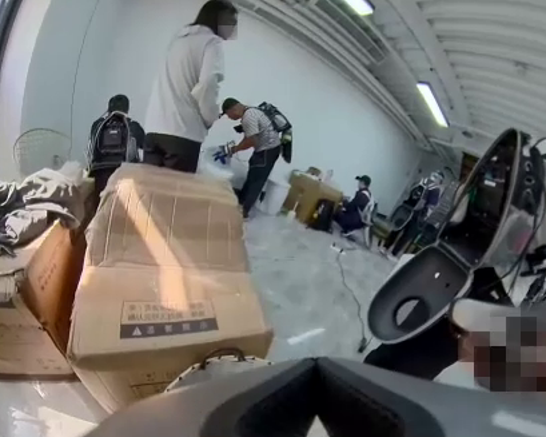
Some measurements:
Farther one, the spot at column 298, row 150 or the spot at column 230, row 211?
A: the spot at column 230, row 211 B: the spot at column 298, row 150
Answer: B
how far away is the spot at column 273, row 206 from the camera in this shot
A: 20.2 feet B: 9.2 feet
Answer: B
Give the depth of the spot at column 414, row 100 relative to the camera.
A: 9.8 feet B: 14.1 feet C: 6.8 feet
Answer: A
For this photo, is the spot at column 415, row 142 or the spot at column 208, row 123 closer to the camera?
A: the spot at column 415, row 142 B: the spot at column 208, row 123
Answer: B
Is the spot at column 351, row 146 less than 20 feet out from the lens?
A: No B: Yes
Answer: B
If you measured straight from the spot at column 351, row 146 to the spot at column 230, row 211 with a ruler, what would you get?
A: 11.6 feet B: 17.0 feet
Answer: A
